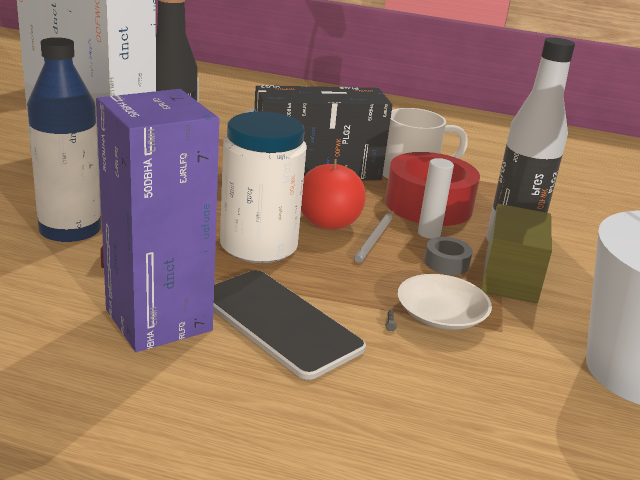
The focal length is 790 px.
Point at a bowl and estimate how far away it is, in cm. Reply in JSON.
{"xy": [444, 301], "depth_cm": 77.2}
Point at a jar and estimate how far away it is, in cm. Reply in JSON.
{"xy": [262, 186], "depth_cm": 76.3}
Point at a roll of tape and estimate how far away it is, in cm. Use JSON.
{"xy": [448, 255], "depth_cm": 82.3}
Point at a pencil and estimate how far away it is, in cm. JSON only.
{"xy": [373, 237], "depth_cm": 86.3}
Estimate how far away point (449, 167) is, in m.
0.85
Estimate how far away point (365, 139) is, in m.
0.99
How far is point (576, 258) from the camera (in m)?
0.89
